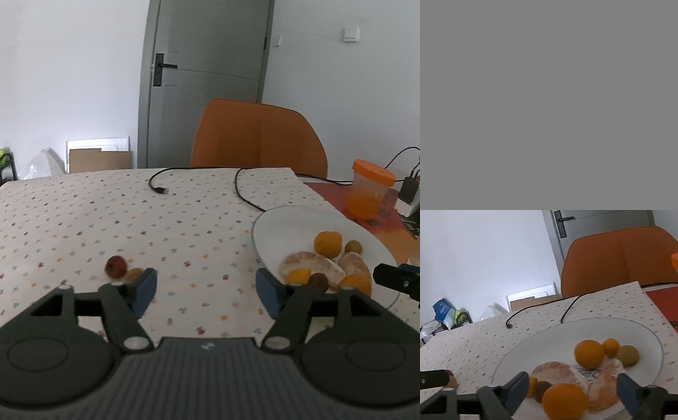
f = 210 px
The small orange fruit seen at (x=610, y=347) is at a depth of 0.25 m.
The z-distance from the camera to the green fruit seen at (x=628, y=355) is 0.23 m.
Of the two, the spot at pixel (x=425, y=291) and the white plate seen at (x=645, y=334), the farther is the spot at pixel (x=425, y=291).
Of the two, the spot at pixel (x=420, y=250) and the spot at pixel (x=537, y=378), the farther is the spot at pixel (x=420, y=250).
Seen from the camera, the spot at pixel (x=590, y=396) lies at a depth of 0.19 m.
